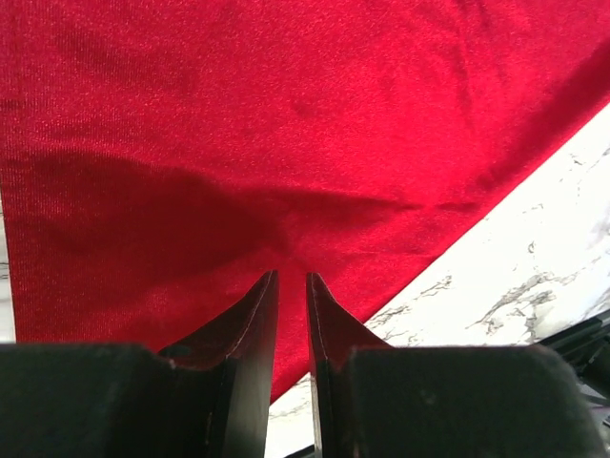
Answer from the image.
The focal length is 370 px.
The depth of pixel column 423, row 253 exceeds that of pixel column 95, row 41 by 4.0 inches.
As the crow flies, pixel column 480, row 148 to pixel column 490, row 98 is 1.0 inches.
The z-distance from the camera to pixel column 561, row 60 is 7.9 inches.
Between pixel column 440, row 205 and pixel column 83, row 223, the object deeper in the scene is pixel column 440, row 205.
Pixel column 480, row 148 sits 7.9 inches from the camera.
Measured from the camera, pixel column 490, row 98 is 7.5 inches away.
